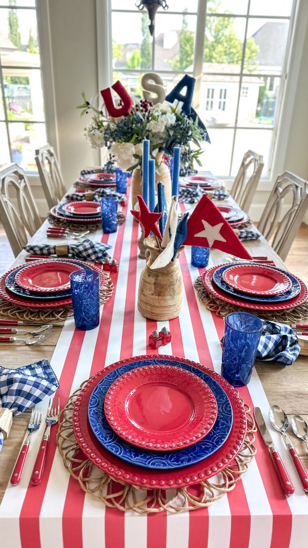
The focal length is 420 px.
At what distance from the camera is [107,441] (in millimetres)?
660

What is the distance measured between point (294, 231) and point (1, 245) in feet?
8.19

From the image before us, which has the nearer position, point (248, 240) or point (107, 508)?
point (107, 508)

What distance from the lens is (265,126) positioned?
384 centimetres

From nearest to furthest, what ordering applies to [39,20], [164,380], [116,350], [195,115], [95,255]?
[164,380] < [116,350] < [95,255] < [195,115] < [39,20]

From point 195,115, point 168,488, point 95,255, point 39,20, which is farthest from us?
point 39,20

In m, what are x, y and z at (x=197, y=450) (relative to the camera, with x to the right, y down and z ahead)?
(0.07, 0.27, 0.65)

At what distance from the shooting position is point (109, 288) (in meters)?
1.26

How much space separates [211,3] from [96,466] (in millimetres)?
3796

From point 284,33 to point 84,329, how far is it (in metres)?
3.57

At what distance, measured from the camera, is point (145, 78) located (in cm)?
173

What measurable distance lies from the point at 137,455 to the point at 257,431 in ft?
0.76

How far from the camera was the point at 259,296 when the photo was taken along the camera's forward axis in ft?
3.76

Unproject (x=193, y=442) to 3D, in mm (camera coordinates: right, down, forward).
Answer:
(62, 262, 651)

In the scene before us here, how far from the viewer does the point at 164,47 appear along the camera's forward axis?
356cm

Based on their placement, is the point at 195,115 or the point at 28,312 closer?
the point at 28,312

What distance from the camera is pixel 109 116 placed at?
1.71 m

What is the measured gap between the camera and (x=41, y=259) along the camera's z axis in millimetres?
1379

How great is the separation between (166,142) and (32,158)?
107 inches

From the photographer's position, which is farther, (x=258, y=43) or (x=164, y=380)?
(x=258, y=43)

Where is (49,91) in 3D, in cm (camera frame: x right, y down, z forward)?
(-89, -155, 357)

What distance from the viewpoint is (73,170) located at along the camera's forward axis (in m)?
3.84

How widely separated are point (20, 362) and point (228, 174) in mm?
3465
